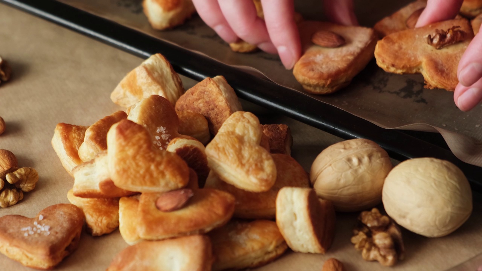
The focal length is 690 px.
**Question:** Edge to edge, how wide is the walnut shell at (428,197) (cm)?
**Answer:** About 3.6 centimeters across.

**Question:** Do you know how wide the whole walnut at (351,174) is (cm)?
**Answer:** I'd put it at 3.5 centimeters.

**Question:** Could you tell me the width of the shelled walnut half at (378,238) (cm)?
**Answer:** About 2.1 centimeters across.

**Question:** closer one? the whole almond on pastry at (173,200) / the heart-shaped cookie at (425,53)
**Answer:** That would be the whole almond on pastry.

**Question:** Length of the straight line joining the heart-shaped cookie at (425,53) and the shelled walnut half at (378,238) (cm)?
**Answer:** 14.3 centimeters or so.

